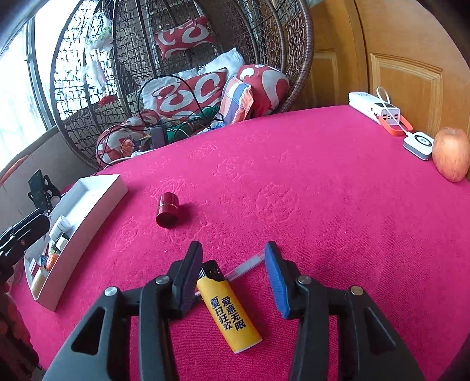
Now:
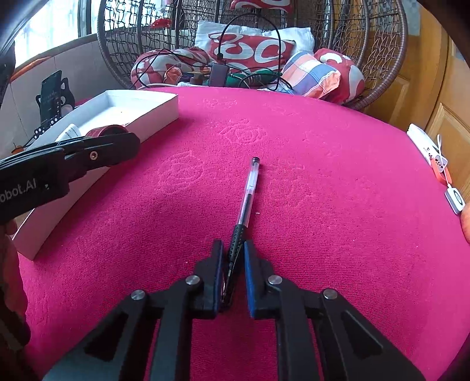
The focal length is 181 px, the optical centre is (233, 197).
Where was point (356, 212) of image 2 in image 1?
[252, 224]
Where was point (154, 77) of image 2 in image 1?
[113, 155]
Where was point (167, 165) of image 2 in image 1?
[119, 232]
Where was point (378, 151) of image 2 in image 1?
[299, 145]
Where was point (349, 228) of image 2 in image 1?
[240, 242]
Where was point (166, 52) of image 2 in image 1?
[117, 127]
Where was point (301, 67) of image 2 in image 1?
[228, 94]
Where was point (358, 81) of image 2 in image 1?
[275, 84]
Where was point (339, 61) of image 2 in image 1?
[251, 73]
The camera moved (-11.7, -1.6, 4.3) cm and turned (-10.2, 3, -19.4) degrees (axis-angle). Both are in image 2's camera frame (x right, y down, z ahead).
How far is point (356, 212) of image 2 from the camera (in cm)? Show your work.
In image 1: (252, 224)
Lens distortion: too large to triangulate
Depth ≈ 15.0 cm
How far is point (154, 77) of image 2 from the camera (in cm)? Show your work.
In image 1: (113, 155)
Lens distortion: too large to triangulate
Depth ≈ 38.2 cm
